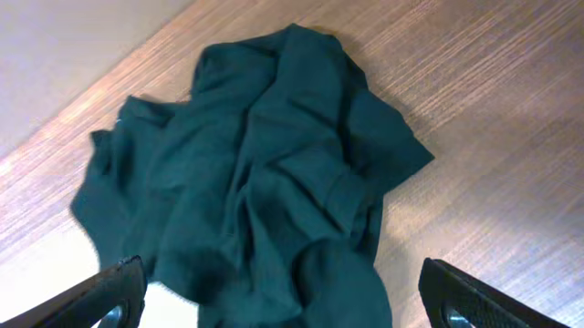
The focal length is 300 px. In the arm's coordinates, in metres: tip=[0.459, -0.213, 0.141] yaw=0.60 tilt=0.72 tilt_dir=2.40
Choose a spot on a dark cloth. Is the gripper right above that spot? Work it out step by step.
Dark cloth: pixel (240, 178)
Spot straight below the gripper: (321, 258)
Error right in the image ≈ -0.050 m
Error up in the image ≈ 0.051 m
Image right, in the arm's axes = (cos(yaw), sin(yaw)) = (cos(0.60), sin(0.60)) = (0.825, 0.565)
Image up, in the arm's axes = (-sin(yaw), cos(yaw)) = (-0.565, 0.825)
Move = error right × image right + error up × image up = -0.050 × (0.825, 0.565) + 0.051 × (-0.565, 0.825) = (-0.070, 0.014) m
Goal = tip + move = (0.459, -0.213) + (-0.070, 0.014) = (0.389, -0.199) m
Length of the move = √((-0.070)² + 0.014²) = 0.071 m
Lined up (within 0.02 m)? 0.071 ≥ 0.02, so no
